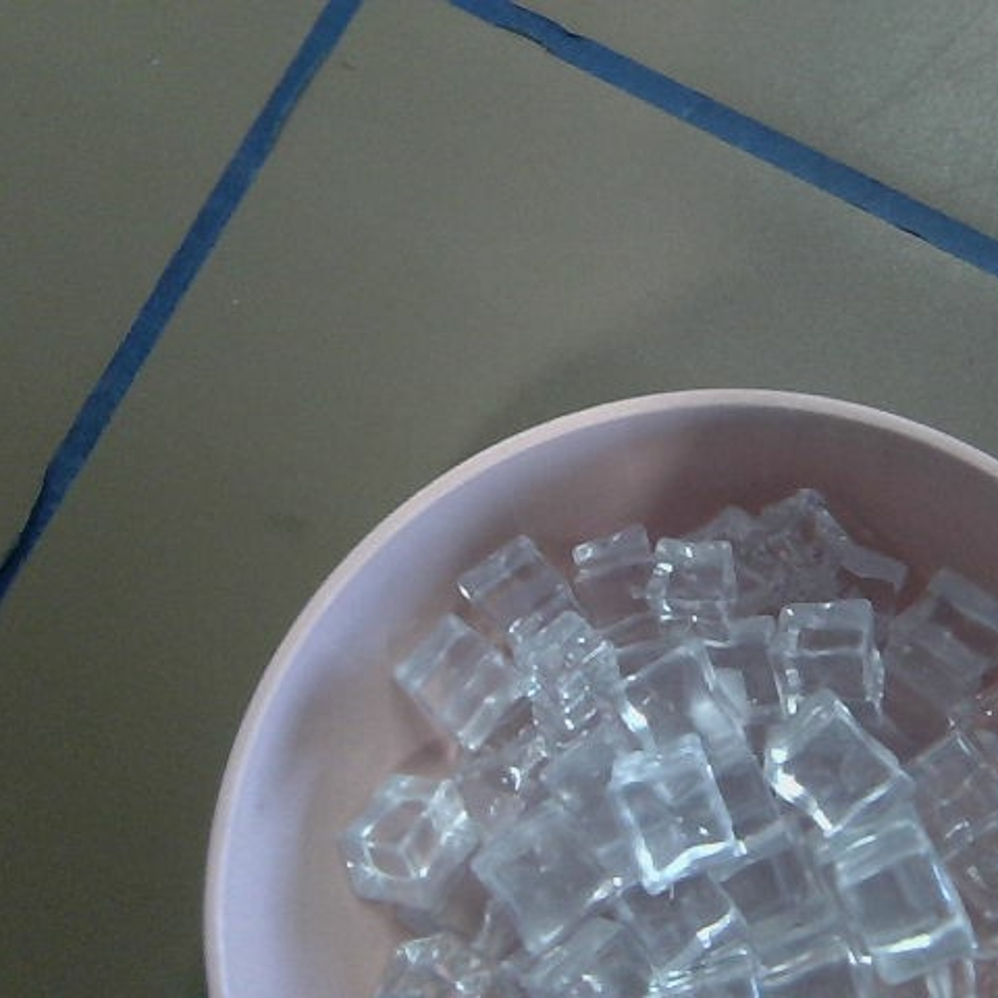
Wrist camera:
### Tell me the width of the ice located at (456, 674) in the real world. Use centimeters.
2.7

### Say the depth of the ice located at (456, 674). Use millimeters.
239

